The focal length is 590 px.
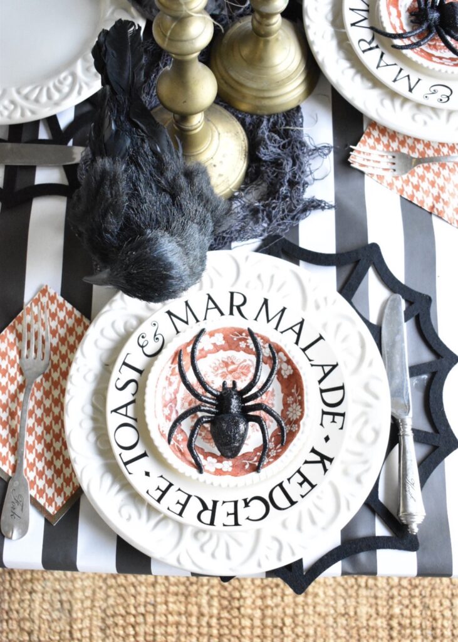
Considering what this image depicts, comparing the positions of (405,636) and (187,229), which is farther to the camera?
(405,636)

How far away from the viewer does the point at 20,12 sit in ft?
2.95

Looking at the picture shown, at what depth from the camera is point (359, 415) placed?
30.3 inches

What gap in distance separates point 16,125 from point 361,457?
69cm

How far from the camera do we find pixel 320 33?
0.85m

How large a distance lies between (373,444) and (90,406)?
369mm

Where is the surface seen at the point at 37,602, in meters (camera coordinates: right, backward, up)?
(-0.44, -1.38, -0.65)

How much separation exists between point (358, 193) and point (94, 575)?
1.05 metres

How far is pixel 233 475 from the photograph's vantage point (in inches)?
28.9

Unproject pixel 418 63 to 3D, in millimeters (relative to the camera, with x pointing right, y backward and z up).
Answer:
(258, -808, 350)

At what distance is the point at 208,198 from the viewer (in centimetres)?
68

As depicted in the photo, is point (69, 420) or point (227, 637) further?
point (227, 637)

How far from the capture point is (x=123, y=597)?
138cm

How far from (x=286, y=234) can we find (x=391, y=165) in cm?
18

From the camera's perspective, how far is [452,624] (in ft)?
4.47

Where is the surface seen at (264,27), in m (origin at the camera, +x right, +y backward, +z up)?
(0.05, -0.78, 0.39)

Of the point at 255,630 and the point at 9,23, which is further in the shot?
the point at 255,630

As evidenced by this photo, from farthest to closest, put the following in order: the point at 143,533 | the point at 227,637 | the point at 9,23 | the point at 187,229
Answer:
the point at 227,637 → the point at 9,23 → the point at 143,533 → the point at 187,229

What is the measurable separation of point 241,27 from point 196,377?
0.51 meters

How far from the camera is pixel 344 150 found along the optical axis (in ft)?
2.91

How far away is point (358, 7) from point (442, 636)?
1306 millimetres

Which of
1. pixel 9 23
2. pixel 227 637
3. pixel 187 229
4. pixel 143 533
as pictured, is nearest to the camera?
pixel 187 229

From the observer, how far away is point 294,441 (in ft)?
2.38
